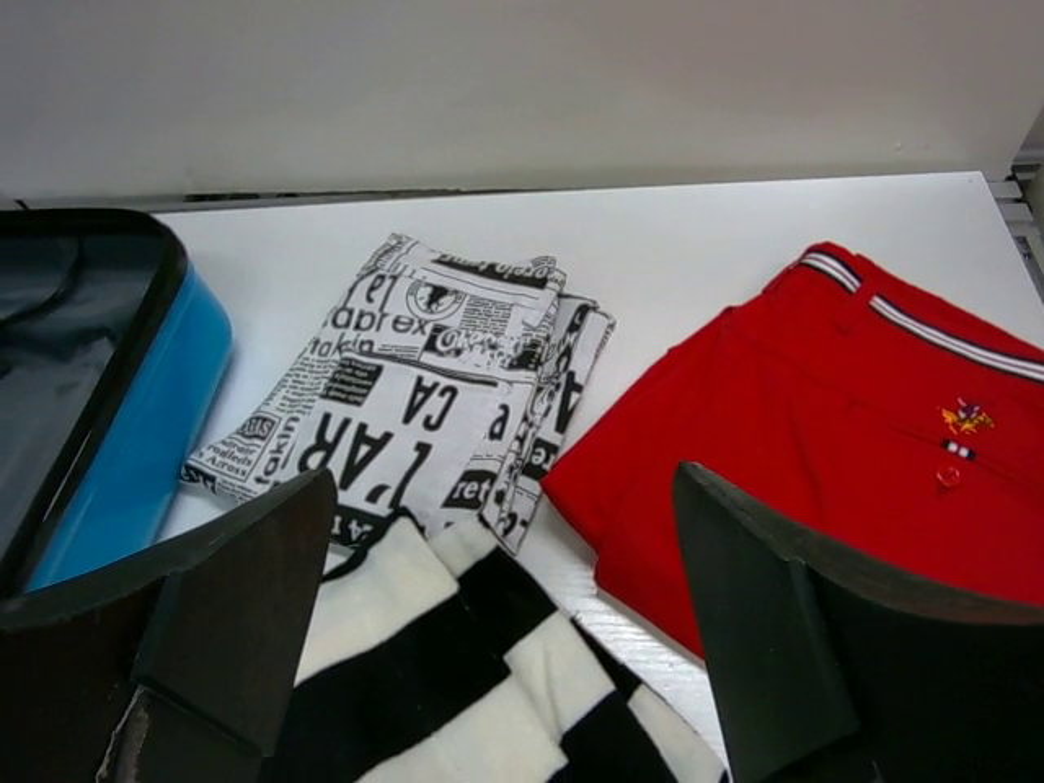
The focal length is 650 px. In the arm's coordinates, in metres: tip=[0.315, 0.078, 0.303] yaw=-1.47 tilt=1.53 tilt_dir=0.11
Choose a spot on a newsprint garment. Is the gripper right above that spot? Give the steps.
Newsprint garment: pixel (426, 393)
Going straight down, the gripper lands at: (587, 710)
Offset right in the picture: about -0.105 m
Offset up in the picture: about 0.217 m
Picture right, in the arm's axes = (cos(yaw), sin(yaw)) = (cos(-1.47), sin(-1.47)) = (0.101, -0.995)
Picture up, in the arm's axes = (-sin(yaw), cos(yaw)) = (0.995, 0.101)
Move = offset right * picture right + offset up * picture up = -0.105 * (0.101, -0.995) + 0.217 * (0.995, 0.101) = (0.205, 0.126) m
Goal = tip + move = (0.315, 0.078) + (0.205, 0.126) = (0.520, 0.204) m
Length of the move = sqrt(0.205^2 + 0.126^2) = 0.241 m
Lined up (within 0.02 m)? 0.241 >= 0.02, so no
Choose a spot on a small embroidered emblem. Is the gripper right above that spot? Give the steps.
Small embroidered emblem: pixel (966, 418)
Going straight down, the gripper lands at: (587, 710)
Offset right in the picture: about 0.247 m
Offset up in the picture: about 0.155 m
Picture right, in the arm's axes = (cos(yaw), sin(yaw)) = (cos(-1.47), sin(-1.47)) = (0.101, -0.995)
Picture up, in the arm's axes = (-sin(yaw), cos(yaw)) = (0.995, 0.101)
Move = offset right * picture right + offset up * picture up = 0.247 * (0.101, -0.995) + 0.155 * (0.995, 0.101) = (0.179, -0.230) m
Goal = tip + move = (0.315, 0.078) + (0.179, -0.230) = (0.494, -0.152) m
Length of the move = sqrt(0.179^2 + (-0.230)^2) = 0.291 m
Lined up (within 0.02 m)? 0.291 >= 0.02, so no
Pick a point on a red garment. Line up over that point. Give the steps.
Red garment: pixel (816, 424)
Going straight down, the gripper lands at: (587, 710)
Offset right in the picture: about 0.154 m
Offset up in the picture: about 0.155 m
Picture right, in the arm's axes = (cos(yaw), sin(yaw)) = (cos(-1.47), sin(-1.47)) = (0.101, -0.995)
Picture up, in the arm's axes = (-sin(yaw), cos(yaw)) = (0.995, 0.101)
Move = offset right * picture right + offset up * picture up = 0.154 * (0.101, -0.995) + 0.155 * (0.995, 0.101) = (0.170, -0.138) m
Goal = tip + move = (0.315, 0.078) + (0.170, -0.138) = (0.485, -0.060) m
Length of the move = sqrt(0.170^2 + (-0.138)^2) = 0.219 m
Lined up before the move (within 0.02 m)? 0.219 >= 0.02, so no
